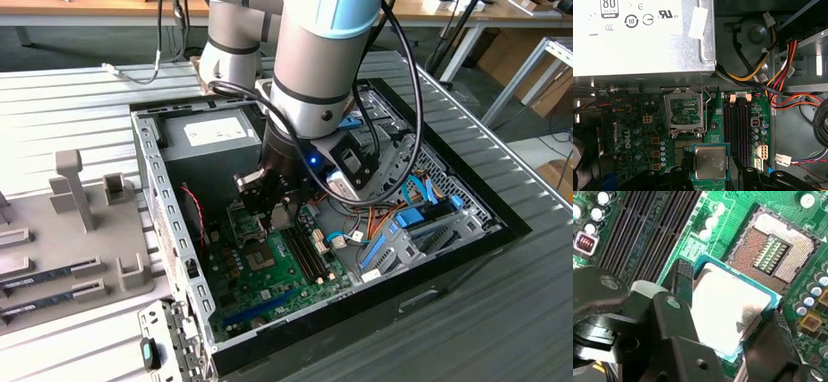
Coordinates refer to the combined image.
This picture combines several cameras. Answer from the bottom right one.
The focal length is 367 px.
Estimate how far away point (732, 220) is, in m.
0.201
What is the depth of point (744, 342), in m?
0.158
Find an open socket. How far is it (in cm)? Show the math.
Position in the image: (772, 250)
Endpoints: (742, 233), (801, 268)
Span in pixels = √((801 - 742)² + (268 - 233)²) = 69 px
Physical span ≈ 4.0 cm
Distance from the camera = focal length × physical span / span in pixels = 367 × 4.0 / 69 = 21.3 cm
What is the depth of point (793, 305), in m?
0.224
